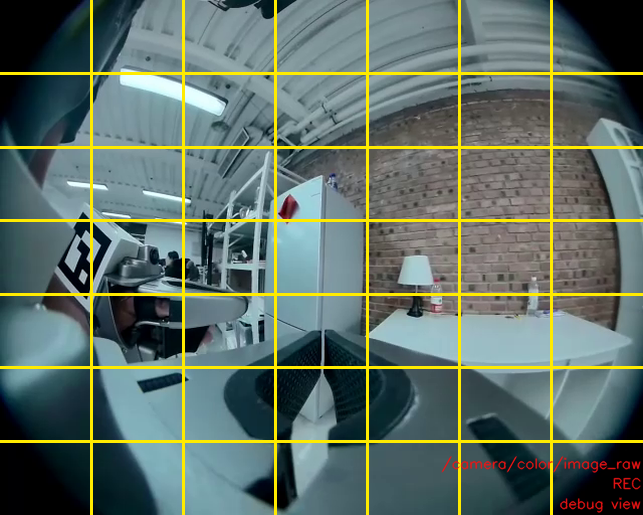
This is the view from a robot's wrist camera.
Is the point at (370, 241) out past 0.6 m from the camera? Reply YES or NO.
YES.
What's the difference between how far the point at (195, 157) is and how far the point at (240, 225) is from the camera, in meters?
Around 0.56 m.
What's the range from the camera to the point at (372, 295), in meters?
Around 1.15 m.
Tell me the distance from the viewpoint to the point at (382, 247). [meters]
Around 1.13 m.
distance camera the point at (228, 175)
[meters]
Around 2.26 m.
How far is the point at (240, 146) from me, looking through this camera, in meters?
Around 1.62 m.
